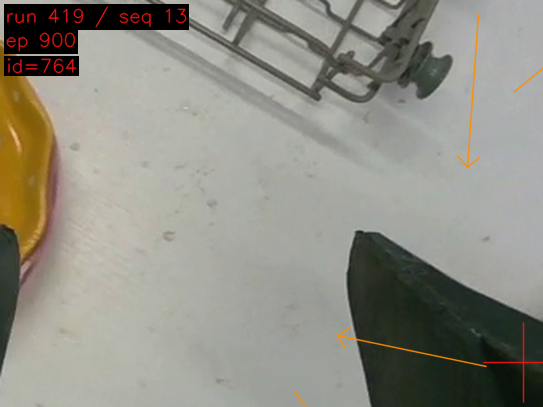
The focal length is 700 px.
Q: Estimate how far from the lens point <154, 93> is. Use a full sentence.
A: The picture puts point <154, 93> at a depth of 43.4 centimetres.
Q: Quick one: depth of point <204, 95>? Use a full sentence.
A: The distance between the lens and point <204, 95> is 44.2 centimetres.
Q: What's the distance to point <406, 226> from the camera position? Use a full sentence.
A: The depth of point <406, 226> is 46.4 centimetres.
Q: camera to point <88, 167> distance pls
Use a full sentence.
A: The distance between the camera and point <88, 167> comes out to 41.4 centimetres.
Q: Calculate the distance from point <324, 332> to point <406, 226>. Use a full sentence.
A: The direct distance between point <324, 332> and point <406, 226> works out to 8.8 centimetres.
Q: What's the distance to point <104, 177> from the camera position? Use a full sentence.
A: In this image, the depth of point <104, 177> is roughly 41.5 centimetres.
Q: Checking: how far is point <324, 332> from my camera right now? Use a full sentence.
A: Looking through the camera, point <324, 332> is about 43.6 centimetres away.
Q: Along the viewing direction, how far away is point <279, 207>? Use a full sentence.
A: The estimated depth of point <279, 207> from the camera is 44.3 centimetres.
